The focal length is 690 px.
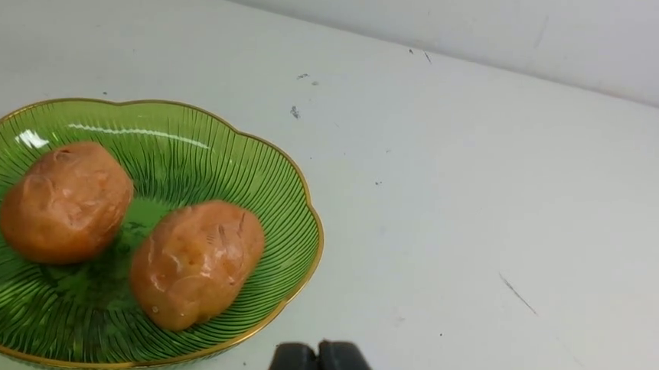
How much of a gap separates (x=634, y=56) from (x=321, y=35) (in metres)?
0.33

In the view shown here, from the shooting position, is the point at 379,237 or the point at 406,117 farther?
the point at 406,117

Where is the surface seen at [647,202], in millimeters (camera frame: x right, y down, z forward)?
(277, 16, 624)

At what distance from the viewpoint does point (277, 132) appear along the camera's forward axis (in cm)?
59.6

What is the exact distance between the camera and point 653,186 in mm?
648

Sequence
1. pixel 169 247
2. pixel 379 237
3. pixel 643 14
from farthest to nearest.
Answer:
1. pixel 643 14
2. pixel 379 237
3. pixel 169 247

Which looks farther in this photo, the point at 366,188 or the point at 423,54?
the point at 423,54

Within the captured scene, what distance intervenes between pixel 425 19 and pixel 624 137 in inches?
9.35

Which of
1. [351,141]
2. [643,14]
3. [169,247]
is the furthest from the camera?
[643,14]

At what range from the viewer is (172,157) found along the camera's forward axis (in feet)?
1.68

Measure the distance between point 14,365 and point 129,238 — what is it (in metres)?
0.12

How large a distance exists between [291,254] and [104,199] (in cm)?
12.2

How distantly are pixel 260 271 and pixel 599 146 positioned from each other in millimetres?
399

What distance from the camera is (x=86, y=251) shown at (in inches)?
16.04

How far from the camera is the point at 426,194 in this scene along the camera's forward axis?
0.57 meters

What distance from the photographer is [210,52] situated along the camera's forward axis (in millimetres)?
684

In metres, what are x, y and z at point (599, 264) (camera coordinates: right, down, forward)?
(0.206, 0.061, 0.542)

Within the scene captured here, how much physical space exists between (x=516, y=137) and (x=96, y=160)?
405 millimetres

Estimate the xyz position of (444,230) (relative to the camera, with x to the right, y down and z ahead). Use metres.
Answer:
(0.088, 0.035, 0.535)

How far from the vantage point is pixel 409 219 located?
53.7cm

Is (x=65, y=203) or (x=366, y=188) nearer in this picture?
(x=65, y=203)

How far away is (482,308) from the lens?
47.6 cm

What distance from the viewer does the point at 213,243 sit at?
38.1 cm
